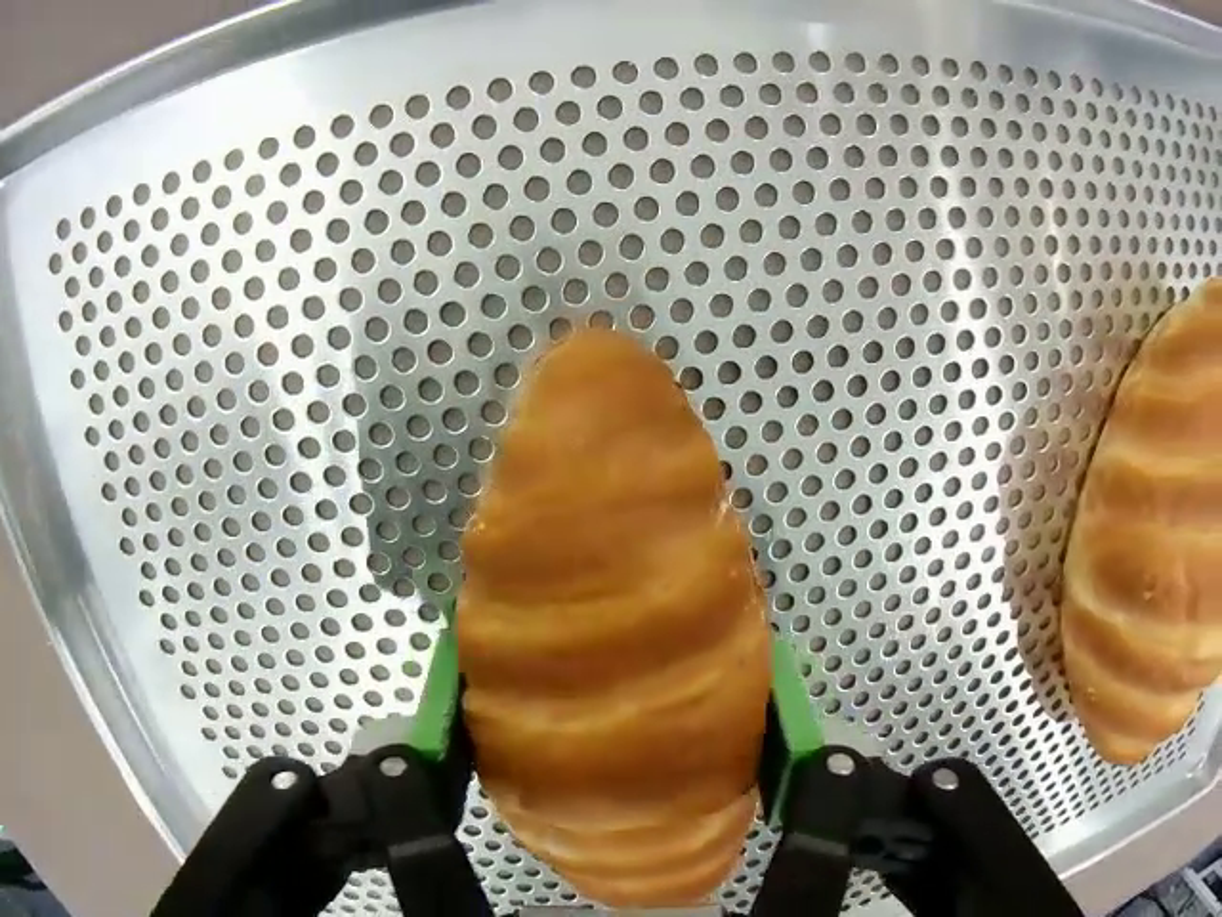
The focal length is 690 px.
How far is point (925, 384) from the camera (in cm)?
14.5
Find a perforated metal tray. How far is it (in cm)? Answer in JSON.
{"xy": [898, 234], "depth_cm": 13.4}
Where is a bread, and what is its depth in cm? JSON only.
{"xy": [613, 621], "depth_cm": 11.3}
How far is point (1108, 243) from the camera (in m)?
0.138
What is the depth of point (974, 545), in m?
0.159
